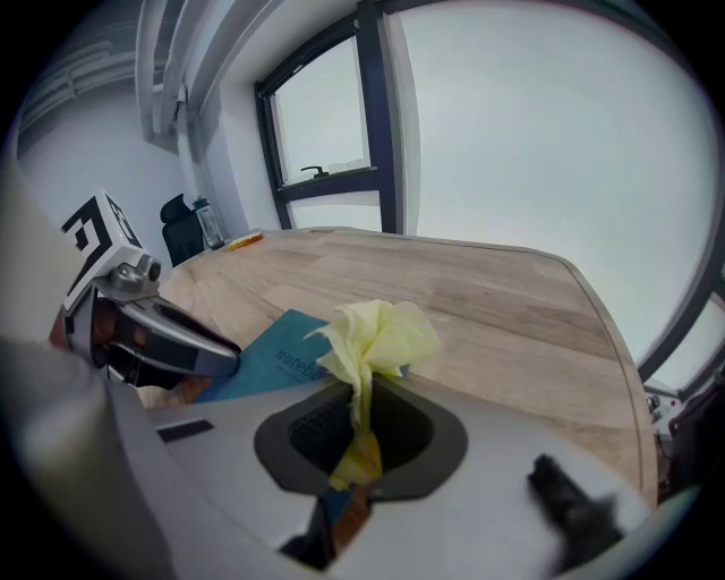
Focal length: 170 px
Q: Where in the image do you see a notebook, and how far from the camera (in m)?
A: (276,356), 0.138 m
Q: The surface at (281,382) vs the surface at (441,197): is the first one farther from the camera?
A: No.
Q: Point to a yellow cloth.
A: (374,341)
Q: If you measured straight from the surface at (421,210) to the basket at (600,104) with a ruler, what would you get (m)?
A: Not in view.
